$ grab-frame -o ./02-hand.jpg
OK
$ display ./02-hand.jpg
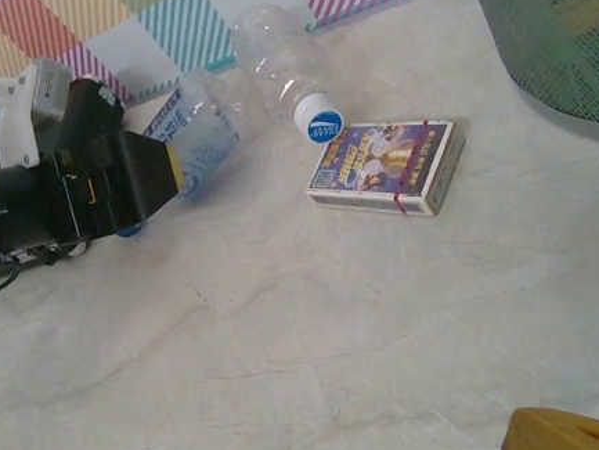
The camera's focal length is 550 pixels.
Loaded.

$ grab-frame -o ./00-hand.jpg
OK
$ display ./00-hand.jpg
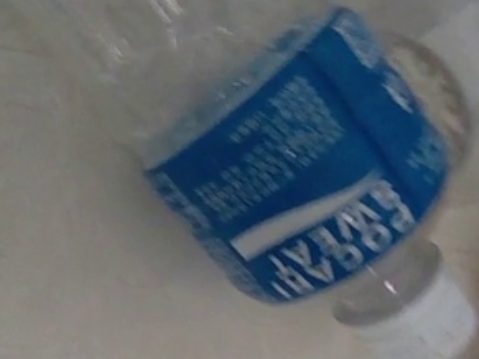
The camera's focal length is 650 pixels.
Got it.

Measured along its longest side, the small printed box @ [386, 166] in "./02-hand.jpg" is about 89 mm.
